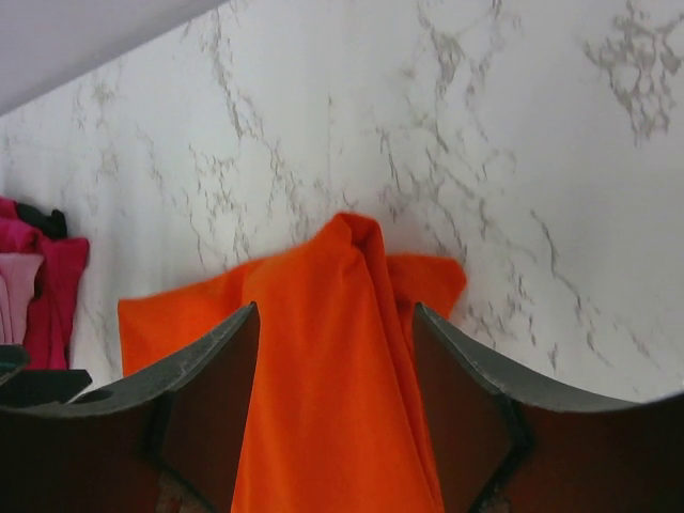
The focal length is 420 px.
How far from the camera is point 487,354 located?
9.8 cm

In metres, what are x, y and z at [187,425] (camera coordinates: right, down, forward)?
(-0.030, 0.033, 0.081)

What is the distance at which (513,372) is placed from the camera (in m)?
0.09

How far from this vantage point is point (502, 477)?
0.228 feet

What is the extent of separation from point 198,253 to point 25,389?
0.15 meters

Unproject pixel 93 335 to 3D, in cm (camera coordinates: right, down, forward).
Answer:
(-23.4, 7.3, 39.3)

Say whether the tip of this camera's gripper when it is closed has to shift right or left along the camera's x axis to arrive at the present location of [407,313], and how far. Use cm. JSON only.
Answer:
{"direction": "right", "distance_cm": 3.2}

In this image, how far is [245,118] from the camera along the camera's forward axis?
285mm

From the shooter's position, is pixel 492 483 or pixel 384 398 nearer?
pixel 492 483

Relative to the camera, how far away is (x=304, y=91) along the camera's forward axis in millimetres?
257

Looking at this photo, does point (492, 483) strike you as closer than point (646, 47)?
Yes

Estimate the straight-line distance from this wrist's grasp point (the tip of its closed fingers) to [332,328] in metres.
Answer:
0.04

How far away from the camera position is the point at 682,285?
0.15 metres

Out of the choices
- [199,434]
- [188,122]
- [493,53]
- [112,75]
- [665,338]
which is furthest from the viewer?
[112,75]

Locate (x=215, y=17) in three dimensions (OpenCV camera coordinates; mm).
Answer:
(-92, -176, 304)

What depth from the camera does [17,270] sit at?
0.37 meters

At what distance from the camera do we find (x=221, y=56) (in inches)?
11.80

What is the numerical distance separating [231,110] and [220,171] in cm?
4.3

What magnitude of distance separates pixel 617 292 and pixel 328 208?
0.486 ft

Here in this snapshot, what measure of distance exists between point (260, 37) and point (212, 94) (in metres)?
0.06

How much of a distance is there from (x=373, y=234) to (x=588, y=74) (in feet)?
0.37

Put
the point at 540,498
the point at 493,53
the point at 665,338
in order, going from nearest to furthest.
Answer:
1. the point at 540,498
2. the point at 665,338
3. the point at 493,53

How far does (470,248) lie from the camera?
0.652ft

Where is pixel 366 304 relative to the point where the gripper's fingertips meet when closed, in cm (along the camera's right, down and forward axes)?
(1.3, 0.0, 3.5)

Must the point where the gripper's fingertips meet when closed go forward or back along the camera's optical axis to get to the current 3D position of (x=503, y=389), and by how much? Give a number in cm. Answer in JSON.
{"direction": "back", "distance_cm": 7.3}

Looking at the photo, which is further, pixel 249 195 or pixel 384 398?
pixel 249 195

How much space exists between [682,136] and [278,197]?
0.20 m
